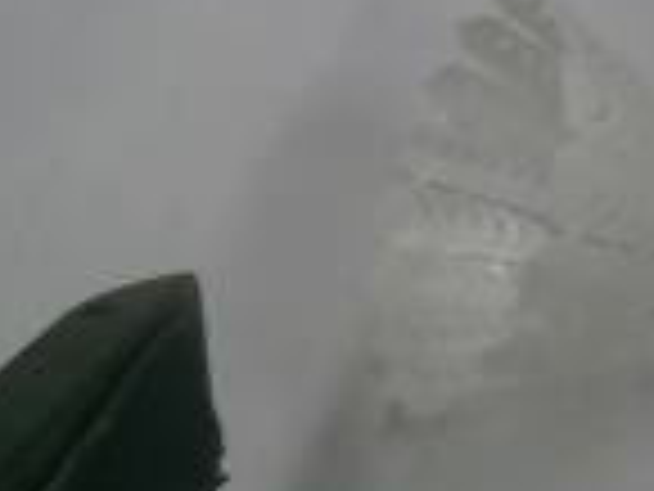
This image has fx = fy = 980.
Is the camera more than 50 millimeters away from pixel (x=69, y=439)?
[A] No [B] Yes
[B]
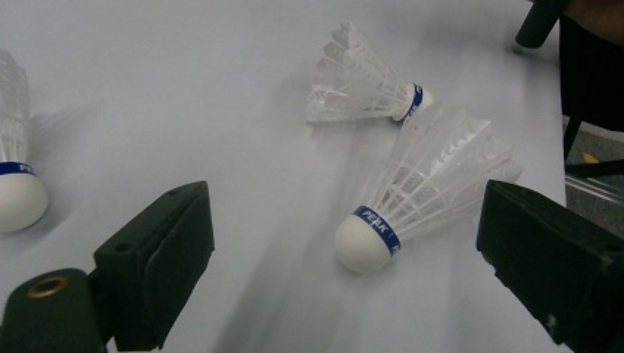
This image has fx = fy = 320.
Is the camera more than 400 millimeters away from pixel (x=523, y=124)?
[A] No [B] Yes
[A]
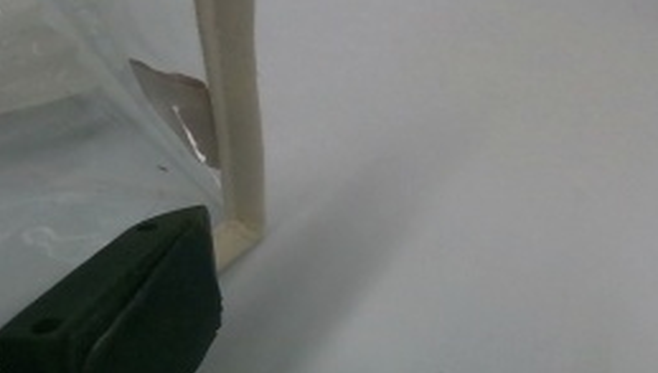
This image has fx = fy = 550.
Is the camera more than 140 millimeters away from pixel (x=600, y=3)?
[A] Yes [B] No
[A]
